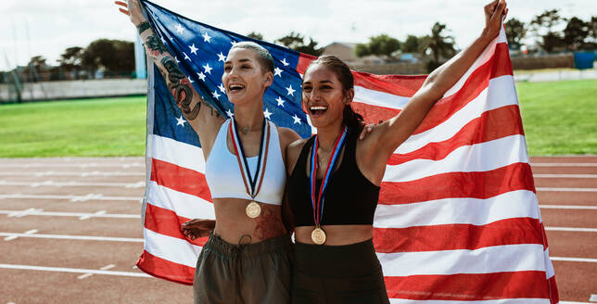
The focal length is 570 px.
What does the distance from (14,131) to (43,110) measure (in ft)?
55.1

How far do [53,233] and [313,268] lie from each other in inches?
281

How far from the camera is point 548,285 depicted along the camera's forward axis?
3.00 metres

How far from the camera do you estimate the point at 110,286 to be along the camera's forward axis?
20.1 feet

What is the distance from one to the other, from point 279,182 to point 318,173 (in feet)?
0.85

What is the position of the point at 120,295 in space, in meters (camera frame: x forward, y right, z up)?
(5.88, -1.83, -1.47)

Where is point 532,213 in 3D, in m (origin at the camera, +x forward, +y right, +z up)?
(3.05, 1.24, -0.33)

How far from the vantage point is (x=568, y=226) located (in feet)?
25.2

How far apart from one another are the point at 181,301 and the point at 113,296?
0.79 metres

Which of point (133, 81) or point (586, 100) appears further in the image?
point (133, 81)

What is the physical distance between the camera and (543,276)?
3.01 meters

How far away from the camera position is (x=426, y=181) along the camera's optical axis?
3557 mm

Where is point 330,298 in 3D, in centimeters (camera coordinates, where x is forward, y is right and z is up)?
(262, 15, -67)

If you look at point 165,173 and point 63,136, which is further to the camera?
point 63,136

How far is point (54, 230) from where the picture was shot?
29.1ft

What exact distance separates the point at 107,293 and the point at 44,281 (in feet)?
3.29

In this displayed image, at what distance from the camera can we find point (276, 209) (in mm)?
2949

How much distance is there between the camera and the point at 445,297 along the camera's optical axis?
3.44 m

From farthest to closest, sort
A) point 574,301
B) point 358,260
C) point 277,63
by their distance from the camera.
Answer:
point 574,301, point 277,63, point 358,260

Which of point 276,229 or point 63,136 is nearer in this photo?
point 276,229

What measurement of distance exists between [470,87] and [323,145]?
39.0 inches

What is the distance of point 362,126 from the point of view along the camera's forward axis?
2879 millimetres

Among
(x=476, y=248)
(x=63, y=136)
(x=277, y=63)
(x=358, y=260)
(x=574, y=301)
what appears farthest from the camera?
(x=63, y=136)
